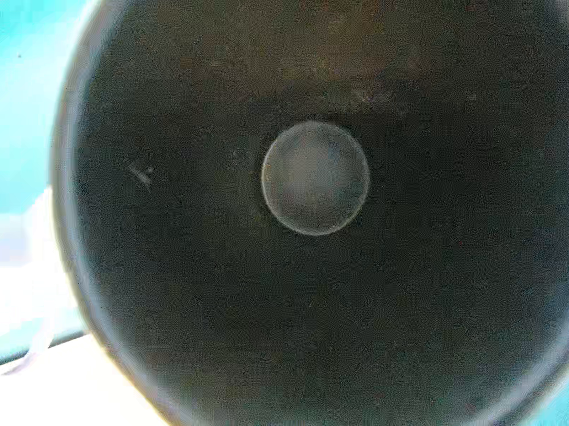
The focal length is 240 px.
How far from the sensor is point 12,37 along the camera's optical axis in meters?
0.259

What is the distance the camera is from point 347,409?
5.8 cm

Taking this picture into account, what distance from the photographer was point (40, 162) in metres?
0.262

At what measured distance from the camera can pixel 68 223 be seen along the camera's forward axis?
4.3cm

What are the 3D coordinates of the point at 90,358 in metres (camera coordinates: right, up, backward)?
(-0.191, -0.134, -0.258)

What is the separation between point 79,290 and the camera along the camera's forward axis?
0.145ft

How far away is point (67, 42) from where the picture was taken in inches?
9.87

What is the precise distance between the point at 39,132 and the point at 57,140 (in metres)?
0.314

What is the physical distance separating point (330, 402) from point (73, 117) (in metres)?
0.078

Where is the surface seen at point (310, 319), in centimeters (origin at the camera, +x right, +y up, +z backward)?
(0.9, -3.3, -8.2)

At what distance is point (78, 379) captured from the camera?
0.854 feet

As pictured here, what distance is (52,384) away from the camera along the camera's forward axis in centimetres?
26.3

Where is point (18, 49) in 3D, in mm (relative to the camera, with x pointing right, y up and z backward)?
(-282, 163, -259)

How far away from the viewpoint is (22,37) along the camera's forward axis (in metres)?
0.257
